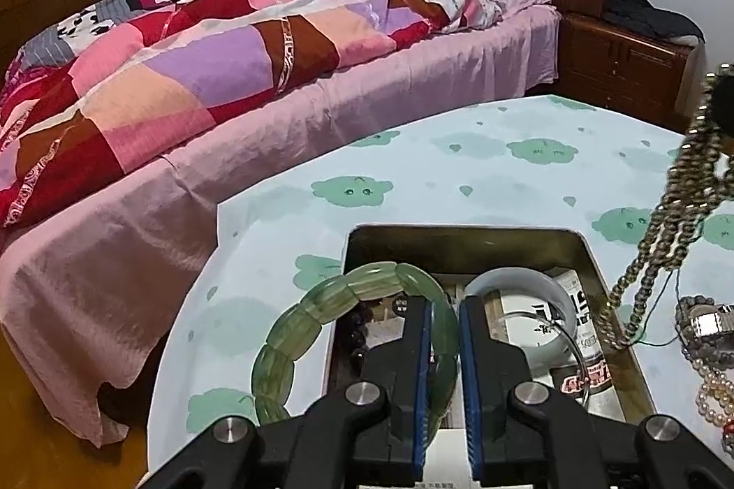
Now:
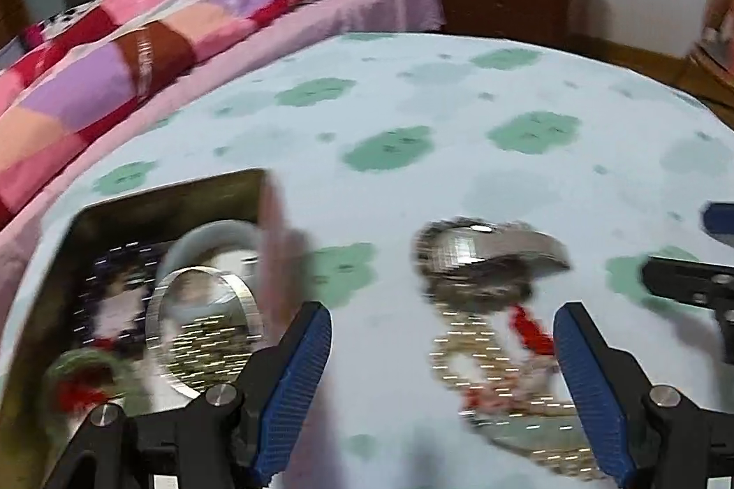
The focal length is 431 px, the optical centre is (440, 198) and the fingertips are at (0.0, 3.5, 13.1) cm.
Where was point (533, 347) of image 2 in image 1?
out of view
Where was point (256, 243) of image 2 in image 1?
[550, 294]
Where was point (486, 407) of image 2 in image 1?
out of view
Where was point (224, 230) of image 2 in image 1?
[522, 277]
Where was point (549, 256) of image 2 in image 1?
out of view
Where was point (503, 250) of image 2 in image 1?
out of view
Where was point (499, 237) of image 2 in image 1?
[729, 315]
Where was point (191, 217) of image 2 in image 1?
[459, 253]
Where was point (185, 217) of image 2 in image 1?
[449, 251]
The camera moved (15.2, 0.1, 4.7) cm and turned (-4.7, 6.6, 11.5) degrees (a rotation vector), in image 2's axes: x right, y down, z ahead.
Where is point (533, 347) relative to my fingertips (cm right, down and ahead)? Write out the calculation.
In image 1: out of view, so can't triangulate
Depth by eye ≈ 18.1 cm
Right of the camera ≈ 4.2 cm
Down from the camera ≈ 6.7 cm
From the fingertips = (right, down, depth) - fingertips = (4.2, 6.7, 18.1) - (0.0, 3.5, 13.1) = (4.2, 3.2, 5.0) cm
Between the fingers? no
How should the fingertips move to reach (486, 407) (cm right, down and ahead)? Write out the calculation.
In image 1: out of view, so can't triangulate
Depth by eye ≈ 15.7 cm
Right of the camera ≈ 1.8 cm
Down from the camera ≈ 8.4 cm
From the fingertips = (right, down, depth) - fingertips = (1.8, 8.4, 15.7) - (0.0, 3.5, 13.1) = (1.8, 4.9, 2.6) cm
Between the fingers? no
